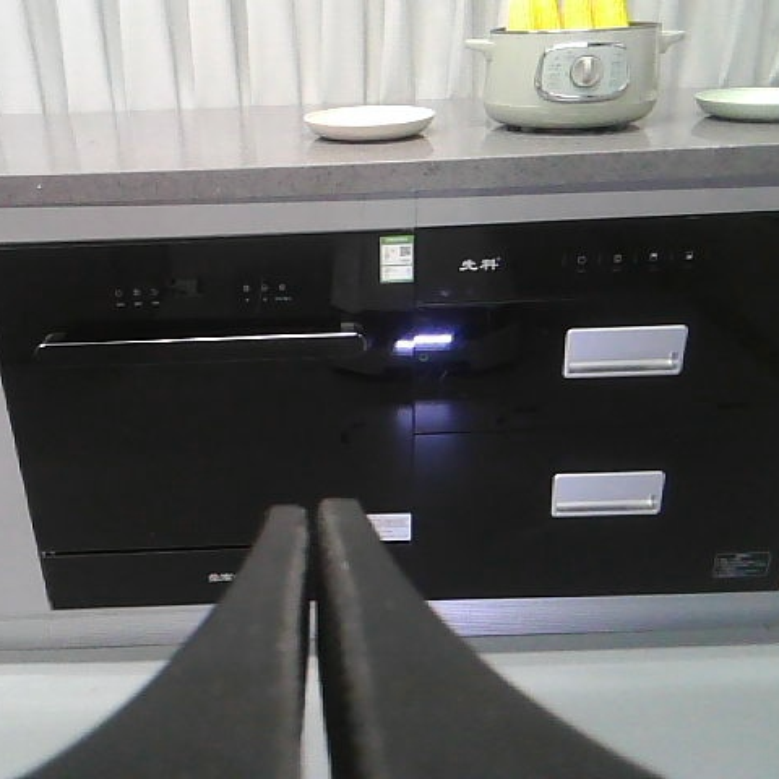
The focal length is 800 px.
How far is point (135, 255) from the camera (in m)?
1.041
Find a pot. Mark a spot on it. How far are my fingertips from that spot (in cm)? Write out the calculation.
Where the fingertips would meet: at (310, 556), depth ~ 12.0 cm
Pot: at (552, 80), depth ~ 110.6 cm
Forward = object depth - fingertip depth = 110.6 - 12.0 = 98.6 cm
Right of the fingertips ~ 33.3 cm
Down from the fingertips ~ -40.7 cm
Total distance = sqrt(forward**2 + right**2 + down**2) = sqrt(98.6**2 + 33.3**2 + (-40.7)**2) = 111.7 cm
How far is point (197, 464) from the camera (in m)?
1.187
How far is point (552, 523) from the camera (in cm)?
123.6
